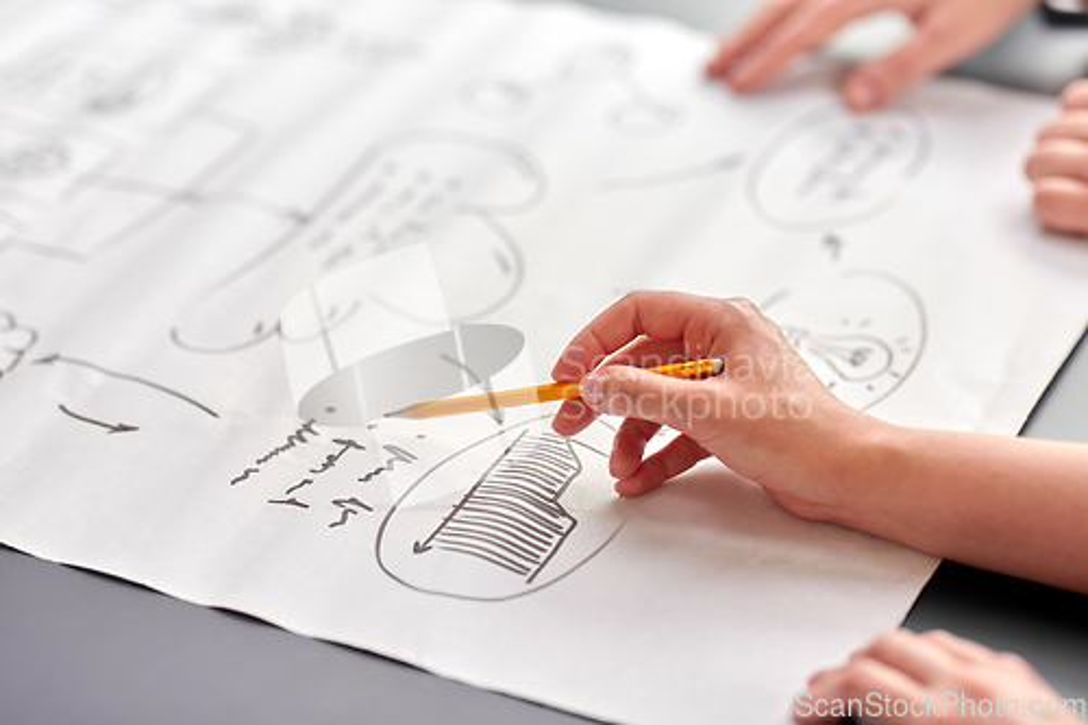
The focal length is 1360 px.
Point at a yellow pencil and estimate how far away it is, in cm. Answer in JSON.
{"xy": [542, 392], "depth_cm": 62.9}
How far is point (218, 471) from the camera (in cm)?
64.5
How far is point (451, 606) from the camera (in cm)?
58.9
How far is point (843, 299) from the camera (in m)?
0.73
